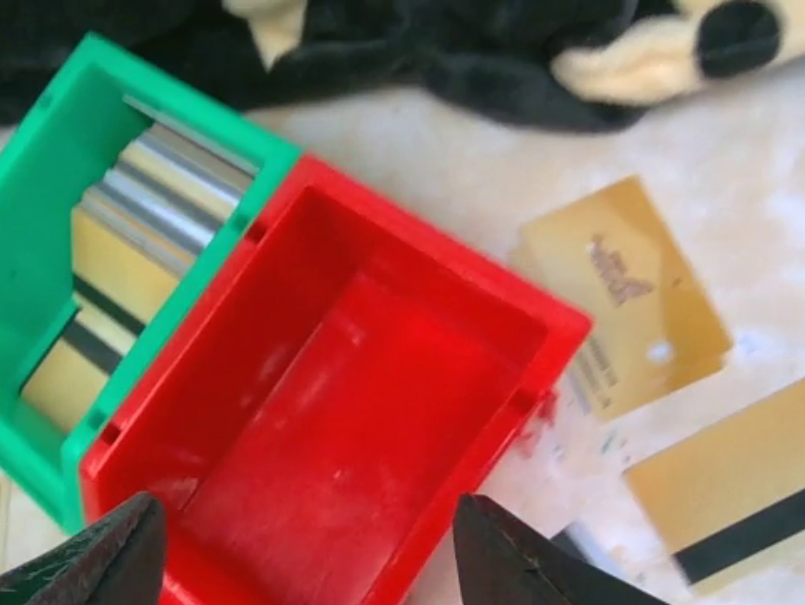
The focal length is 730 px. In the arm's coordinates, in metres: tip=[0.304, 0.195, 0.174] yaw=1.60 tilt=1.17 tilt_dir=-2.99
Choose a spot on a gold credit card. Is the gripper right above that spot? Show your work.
Gold credit card: pixel (599, 252)
Spot straight below the gripper: (390, 545)
Offset right in the picture ~ 0.080 m
Offset up in the picture ~ 0.128 m
Picture right, in the arm's axes = (cos(yaw), sin(yaw)) = (cos(1.60), sin(1.60)) = (-0.029, 1.000)
Picture up, in the arm's axes = (-sin(yaw), cos(yaw)) = (-1.000, -0.029)
Move = offset right * picture right + offset up * picture up = 0.080 * (-0.029, 1.000) + 0.128 * (-1.000, -0.029) = (-0.130, 0.076) m
Goal = tip + move = (0.304, 0.195) + (-0.130, 0.076) = (0.174, 0.271) m
Length of the move = sqrt((-0.130)**2 + 0.076**2) = 0.151 m
Lined up (within 0.02 m)? 0.151 >= 0.02, so no
